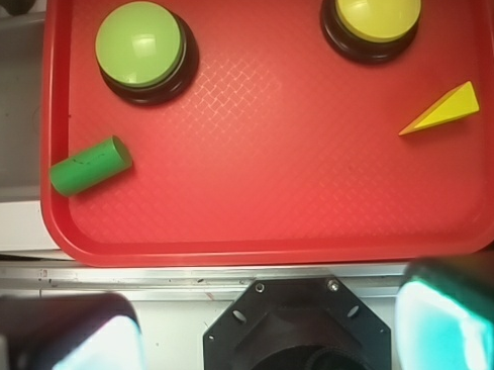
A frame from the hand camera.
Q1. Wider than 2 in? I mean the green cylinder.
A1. no

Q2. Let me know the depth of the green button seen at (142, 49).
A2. I'd say 10.4 in.

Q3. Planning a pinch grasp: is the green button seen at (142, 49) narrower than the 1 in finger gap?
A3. no

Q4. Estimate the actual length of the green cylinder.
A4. It's 2.5 in long.

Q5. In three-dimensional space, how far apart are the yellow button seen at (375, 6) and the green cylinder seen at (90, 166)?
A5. My estimate is 10.3 in.

